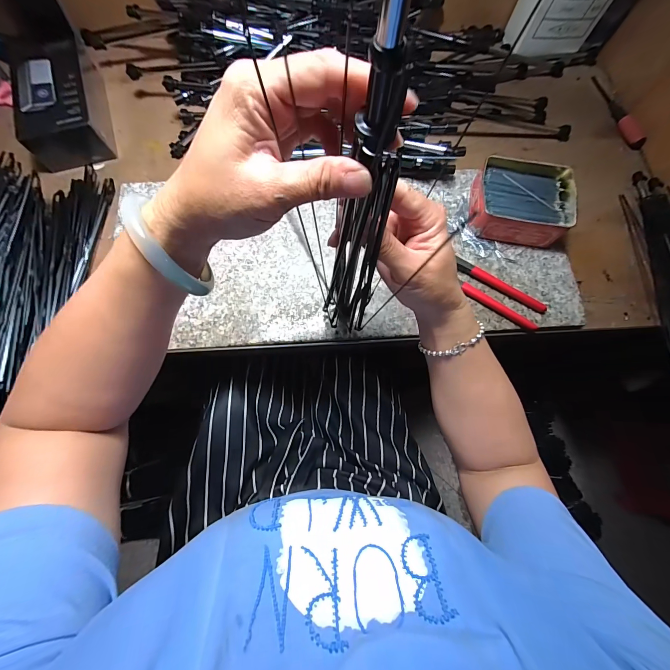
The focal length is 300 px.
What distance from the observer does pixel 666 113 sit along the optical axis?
48.5 centimetres

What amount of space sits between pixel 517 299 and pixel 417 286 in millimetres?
266

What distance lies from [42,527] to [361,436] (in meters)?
0.373

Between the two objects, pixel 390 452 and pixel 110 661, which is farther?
pixel 390 452

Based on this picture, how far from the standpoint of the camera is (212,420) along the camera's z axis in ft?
1.478

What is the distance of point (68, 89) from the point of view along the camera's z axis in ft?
1.455

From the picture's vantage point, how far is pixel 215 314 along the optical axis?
0.396m

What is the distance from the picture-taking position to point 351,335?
39.0 cm

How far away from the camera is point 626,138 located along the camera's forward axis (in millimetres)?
512

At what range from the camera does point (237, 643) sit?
0.530 feet

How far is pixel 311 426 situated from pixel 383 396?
145 millimetres

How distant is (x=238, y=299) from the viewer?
40.2 centimetres

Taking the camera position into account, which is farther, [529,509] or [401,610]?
[529,509]

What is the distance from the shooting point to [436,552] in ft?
0.791

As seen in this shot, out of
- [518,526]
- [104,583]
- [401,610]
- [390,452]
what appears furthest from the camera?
[390,452]

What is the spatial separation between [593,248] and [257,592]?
615 millimetres

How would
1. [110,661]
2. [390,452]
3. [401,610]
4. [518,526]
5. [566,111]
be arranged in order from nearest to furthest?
[110,661] < [401,610] < [518,526] < [390,452] < [566,111]

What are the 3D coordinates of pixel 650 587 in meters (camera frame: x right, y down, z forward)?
(1.284, 1.027, 1.229)

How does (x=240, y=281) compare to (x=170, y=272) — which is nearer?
(x=170, y=272)

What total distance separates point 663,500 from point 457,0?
1631 mm

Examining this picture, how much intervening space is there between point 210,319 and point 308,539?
27.7cm

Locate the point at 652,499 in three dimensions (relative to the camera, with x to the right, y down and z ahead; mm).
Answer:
(1182, 613, 1123)

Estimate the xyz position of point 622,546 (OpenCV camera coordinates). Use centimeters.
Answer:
(120.9, 89.0, 127.1)
